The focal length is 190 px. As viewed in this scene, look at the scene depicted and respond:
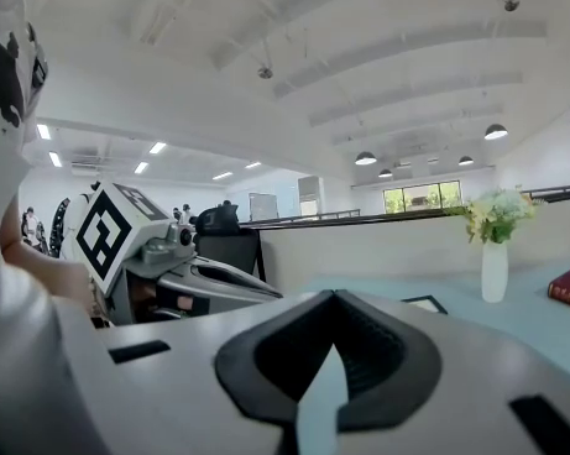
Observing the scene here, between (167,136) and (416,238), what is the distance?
304.9 centimetres

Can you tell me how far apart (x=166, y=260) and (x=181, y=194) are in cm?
615.0

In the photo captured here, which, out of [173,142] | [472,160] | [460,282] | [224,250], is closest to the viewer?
[460,282]

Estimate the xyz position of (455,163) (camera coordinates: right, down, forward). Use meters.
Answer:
(4.908, -1.761, 3.746)

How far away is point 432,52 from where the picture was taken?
1.607 meters

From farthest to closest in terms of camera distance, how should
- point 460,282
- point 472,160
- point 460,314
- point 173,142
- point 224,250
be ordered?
1. point 472,160
2. point 173,142
3. point 224,250
4. point 460,282
5. point 460,314

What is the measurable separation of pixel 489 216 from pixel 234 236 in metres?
1.115

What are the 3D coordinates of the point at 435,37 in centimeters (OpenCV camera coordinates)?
(217.7, -297.7, 134.5)

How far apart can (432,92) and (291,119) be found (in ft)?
10.840

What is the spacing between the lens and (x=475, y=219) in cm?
29.2

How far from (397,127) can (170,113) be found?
4.860m

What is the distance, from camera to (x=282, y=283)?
1.101 meters

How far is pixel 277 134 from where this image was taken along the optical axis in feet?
12.786

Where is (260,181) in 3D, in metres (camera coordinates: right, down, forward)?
(-0.807, -1.435, 5.847)

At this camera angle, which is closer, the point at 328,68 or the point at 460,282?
the point at 460,282

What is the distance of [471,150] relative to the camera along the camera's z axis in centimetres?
335.1

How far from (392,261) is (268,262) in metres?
0.704

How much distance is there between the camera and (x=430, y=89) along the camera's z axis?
238.5cm

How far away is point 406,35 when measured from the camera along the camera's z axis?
60.67 inches

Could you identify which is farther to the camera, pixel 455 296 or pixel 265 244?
pixel 265 244

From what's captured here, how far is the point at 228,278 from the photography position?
203mm

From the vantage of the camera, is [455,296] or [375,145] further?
[375,145]

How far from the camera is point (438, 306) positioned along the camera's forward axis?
0.386 meters
